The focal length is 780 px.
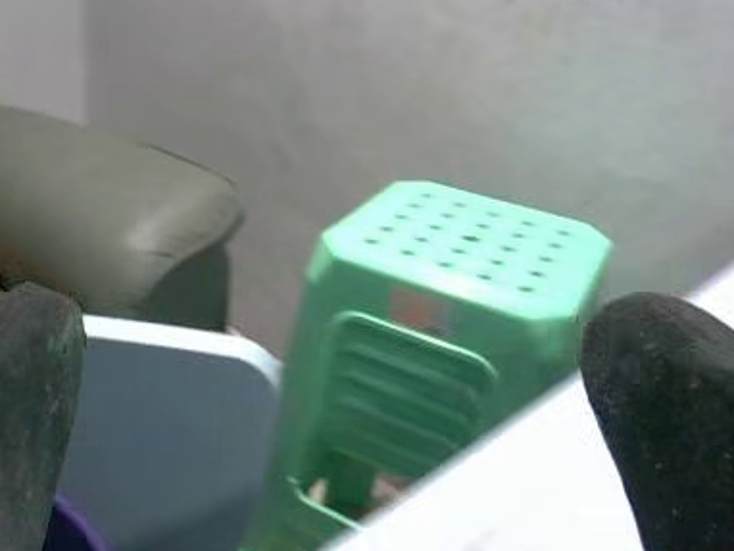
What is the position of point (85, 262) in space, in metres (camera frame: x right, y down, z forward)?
(-0.310, -0.014, 0.826)

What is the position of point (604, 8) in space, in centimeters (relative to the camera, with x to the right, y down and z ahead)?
(26.5, -30.2, 92.0)

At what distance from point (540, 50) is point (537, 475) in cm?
78.3

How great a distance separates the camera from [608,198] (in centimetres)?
96.9

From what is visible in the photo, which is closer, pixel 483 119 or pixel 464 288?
pixel 464 288

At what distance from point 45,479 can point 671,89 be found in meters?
0.93

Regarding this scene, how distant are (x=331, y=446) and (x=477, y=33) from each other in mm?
548

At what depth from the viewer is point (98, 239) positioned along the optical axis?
2.743ft

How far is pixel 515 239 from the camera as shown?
2.827 ft

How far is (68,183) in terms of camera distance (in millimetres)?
896

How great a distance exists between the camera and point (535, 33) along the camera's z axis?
96.9 cm

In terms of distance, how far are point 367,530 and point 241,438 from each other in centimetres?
31.4

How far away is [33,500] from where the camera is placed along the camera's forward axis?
0.08 metres

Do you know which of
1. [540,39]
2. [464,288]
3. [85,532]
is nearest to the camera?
[85,532]

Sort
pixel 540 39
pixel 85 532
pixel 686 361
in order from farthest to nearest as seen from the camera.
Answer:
1. pixel 540 39
2. pixel 85 532
3. pixel 686 361

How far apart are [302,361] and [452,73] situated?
455 mm

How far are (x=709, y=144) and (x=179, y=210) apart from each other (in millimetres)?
590

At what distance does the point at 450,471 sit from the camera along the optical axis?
0.28 meters

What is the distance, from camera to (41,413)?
0.269 ft

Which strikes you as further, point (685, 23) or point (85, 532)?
point (685, 23)

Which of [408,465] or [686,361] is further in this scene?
[408,465]

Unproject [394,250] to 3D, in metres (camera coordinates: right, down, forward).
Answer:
(0.026, -0.025, 0.805)

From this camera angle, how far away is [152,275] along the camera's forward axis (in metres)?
0.82
